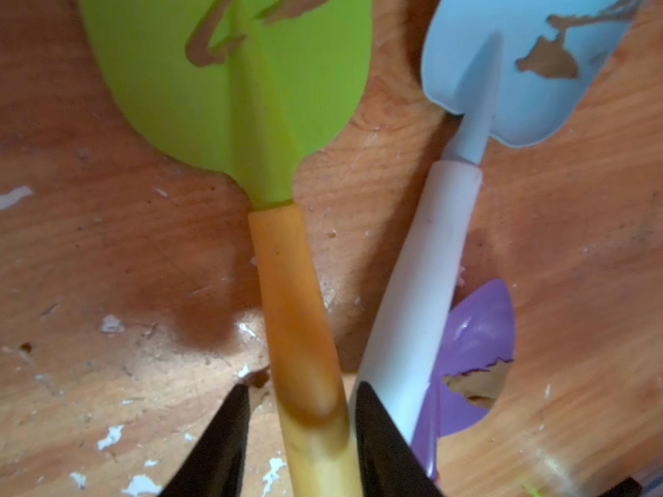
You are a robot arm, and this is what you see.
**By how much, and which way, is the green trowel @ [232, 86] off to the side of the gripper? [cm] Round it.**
left 2

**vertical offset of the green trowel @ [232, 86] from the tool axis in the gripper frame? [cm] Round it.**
up 9

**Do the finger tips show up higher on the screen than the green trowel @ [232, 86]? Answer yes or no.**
no

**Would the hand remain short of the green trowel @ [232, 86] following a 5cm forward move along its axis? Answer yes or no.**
no

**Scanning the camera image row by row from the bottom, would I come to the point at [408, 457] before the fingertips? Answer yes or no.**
yes

